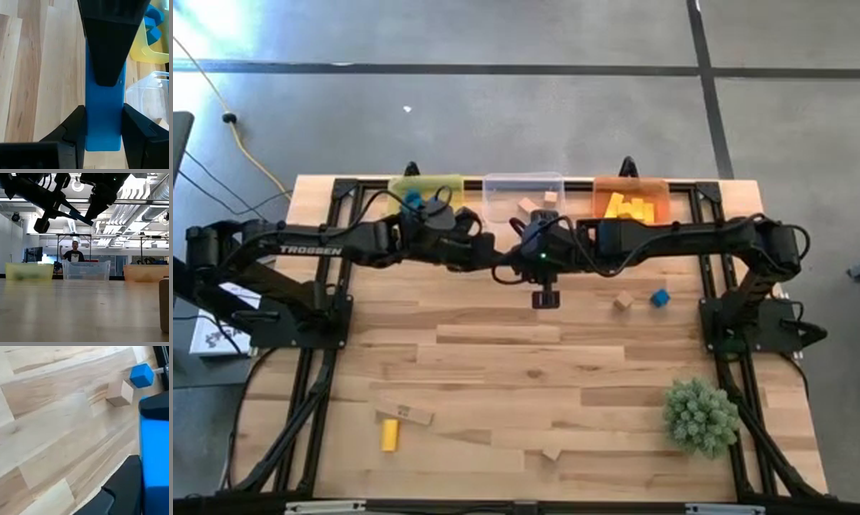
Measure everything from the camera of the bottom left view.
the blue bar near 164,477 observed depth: 8 cm
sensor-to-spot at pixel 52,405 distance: 33 cm
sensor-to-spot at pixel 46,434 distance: 31 cm
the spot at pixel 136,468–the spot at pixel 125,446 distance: 34 cm
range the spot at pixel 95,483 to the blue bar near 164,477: 29 cm
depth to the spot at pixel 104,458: 39 cm
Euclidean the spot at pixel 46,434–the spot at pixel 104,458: 11 cm
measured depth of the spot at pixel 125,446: 43 cm
